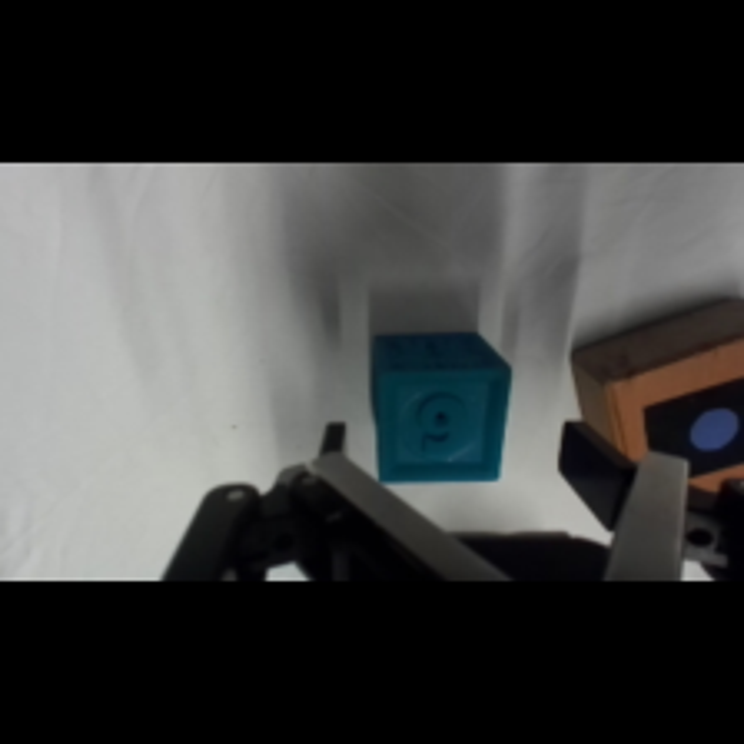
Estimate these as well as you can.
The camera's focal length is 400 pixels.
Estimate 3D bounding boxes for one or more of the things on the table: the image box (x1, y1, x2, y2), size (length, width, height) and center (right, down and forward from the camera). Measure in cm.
teal cube block: [372, 332, 512, 485], [5.9, 5.8, 4.9], [3.0, 1.4, 19.6] cm

